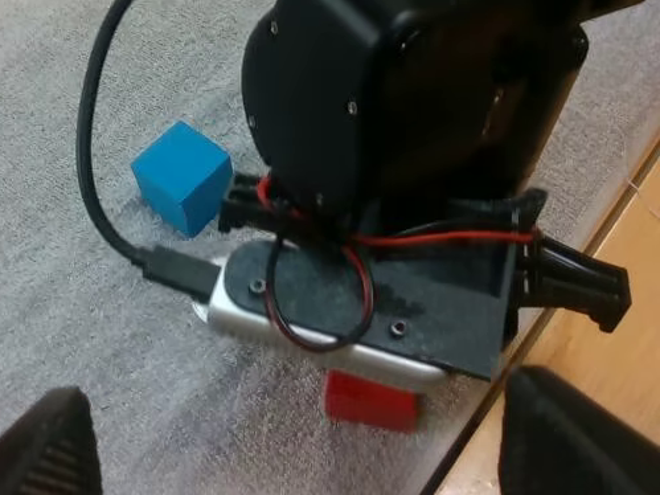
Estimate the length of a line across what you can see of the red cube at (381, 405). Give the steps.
Physical size: about 4.2 cm
Edges: (323, 393), (418, 414)
Apparent size = sqrt((418 - 323)^2 + (414 - 393)^2) = 97 px
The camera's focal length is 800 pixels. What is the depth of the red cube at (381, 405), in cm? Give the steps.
Distance from the camera = focal length * physical size / apparent size = 800 * 4.2 / 97 = 34.6 cm
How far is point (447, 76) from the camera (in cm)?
19.9
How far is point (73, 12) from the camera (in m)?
0.551
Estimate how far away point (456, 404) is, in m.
0.387
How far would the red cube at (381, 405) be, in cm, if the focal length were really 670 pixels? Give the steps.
Distance from the camera = focal length * physical size / apparent size = 670 * 4.2 / 97 = 29.0 cm
